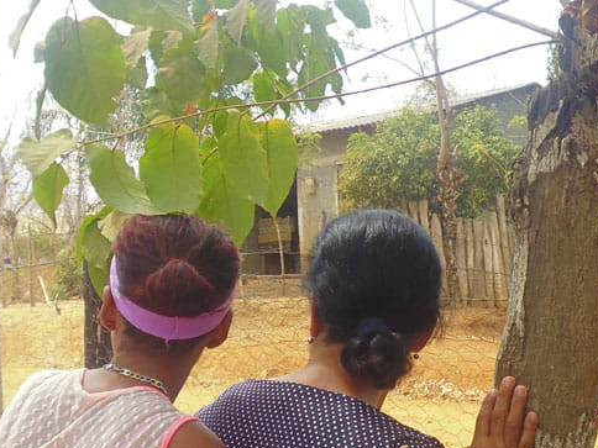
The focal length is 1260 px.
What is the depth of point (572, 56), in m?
1.846
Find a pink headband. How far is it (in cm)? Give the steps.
Location: (166, 321)
Edges: (115, 302), (215, 326)
Span in pixels = √((215 - 115)² + (326 - 302)²) = 103 px
Physical span ≈ 15.0 cm
Distance from the camera = focal length · physical span / span in pixels = 1260 · 15.0 / 103 = 183.5 cm
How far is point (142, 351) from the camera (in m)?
1.859
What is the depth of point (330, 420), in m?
1.750
